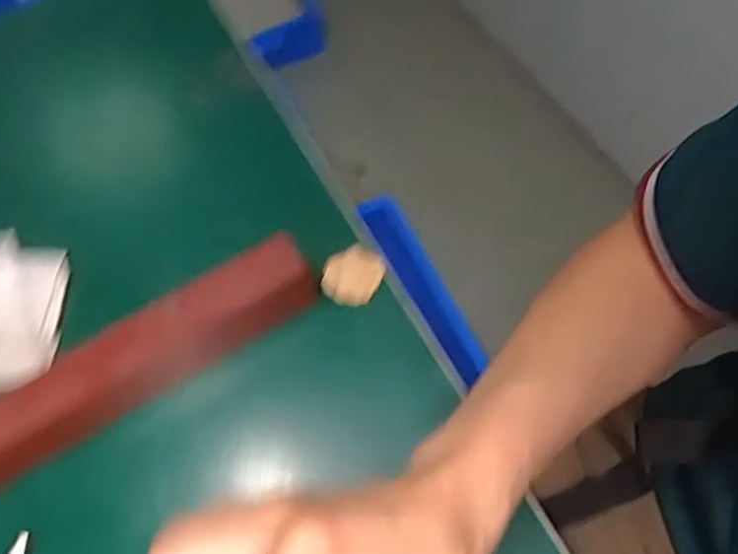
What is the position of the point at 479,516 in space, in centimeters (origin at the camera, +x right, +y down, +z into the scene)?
(4.0, 8.7, 24.5)

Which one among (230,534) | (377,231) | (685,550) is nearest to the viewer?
(230,534)

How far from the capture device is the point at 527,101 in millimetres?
1740

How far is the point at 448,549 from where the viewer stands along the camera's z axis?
0.230 m

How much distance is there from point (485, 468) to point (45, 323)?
24.5 centimetres

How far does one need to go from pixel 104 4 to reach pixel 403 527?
0.432 meters

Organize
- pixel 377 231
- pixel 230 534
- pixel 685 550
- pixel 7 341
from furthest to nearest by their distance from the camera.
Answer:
pixel 377 231
pixel 685 550
pixel 7 341
pixel 230 534

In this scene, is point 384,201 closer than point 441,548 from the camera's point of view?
No

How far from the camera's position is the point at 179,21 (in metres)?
0.495

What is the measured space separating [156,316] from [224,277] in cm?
3.7

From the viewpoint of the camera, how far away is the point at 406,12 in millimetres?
1669

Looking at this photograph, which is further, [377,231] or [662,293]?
[377,231]

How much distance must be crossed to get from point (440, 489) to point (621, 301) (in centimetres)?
13.4

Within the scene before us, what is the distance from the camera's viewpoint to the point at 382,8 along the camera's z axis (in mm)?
1658

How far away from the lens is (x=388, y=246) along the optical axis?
3.397ft

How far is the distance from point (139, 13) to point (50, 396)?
31.2cm

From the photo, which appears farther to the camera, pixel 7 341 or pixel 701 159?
pixel 7 341

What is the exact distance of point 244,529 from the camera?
0.752 ft

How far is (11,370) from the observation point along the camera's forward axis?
343mm

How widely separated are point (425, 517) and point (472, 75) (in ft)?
5.789

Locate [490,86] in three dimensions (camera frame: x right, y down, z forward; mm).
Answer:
(341, -537, 1886)

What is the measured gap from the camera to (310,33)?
4.710 ft

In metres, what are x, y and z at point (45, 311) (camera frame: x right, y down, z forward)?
(-0.176, 0.019, 0.357)
